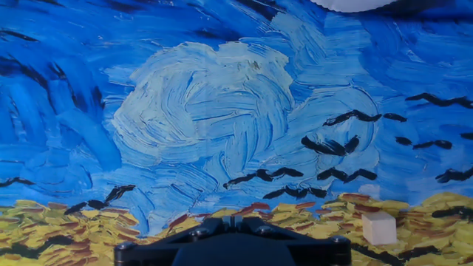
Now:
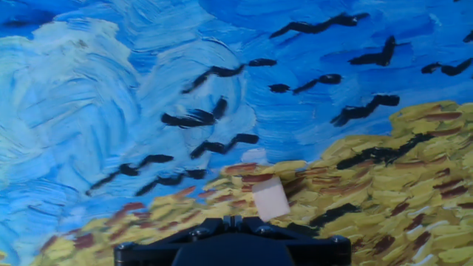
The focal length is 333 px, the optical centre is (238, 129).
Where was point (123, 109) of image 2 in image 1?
[273, 125]
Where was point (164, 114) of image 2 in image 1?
[305, 138]
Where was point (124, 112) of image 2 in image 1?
[273, 128]
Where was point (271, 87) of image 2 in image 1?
[397, 138]
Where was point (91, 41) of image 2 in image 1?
[263, 65]
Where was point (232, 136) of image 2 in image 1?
[355, 169]
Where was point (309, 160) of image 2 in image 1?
[411, 204]
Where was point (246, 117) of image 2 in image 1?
[371, 157]
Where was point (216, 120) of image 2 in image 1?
[346, 153]
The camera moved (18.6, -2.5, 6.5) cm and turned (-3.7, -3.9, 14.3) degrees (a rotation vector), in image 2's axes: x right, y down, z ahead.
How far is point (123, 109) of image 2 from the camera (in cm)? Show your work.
In image 1: (273, 125)
Lens distortion: small
Corrected for the turn = (273, 125) rotated by (3.7, 3.9, -14.3) degrees = (291, 92)
Parallax in x = 291 − 123 = 168 px
Pixels from centre = 291 − 238 = 53 px
Depth = (focal length × move right − pixels from centre × move ahead) ÷ parallax = (333 × 18.6 − 53 × 6.5) ÷ 168 = (6193.8 − 344.5) ÷ 168 = 5849.3 ÷ 168 = 34.8 cm
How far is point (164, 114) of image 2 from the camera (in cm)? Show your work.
In image 1: (305, 138)
Lens distortion: small
Corrected for the turn = (305, 138) rotated by (3.7, 3.9, -14.3) degrees = (326, 97)
Parallax in x = 326 − 164 = 162 px
Pixels from centre = 326 − 238 = 88 px
Depth = (focal length × move right − pixels from centre × move ahead) ÷ parallax = (333 × 18.6 − 88 × 6.5) ÷ 162 = (6193.8 − 572) ÷ 162 = 5621.8 ÷ 162 = 34.7 cm
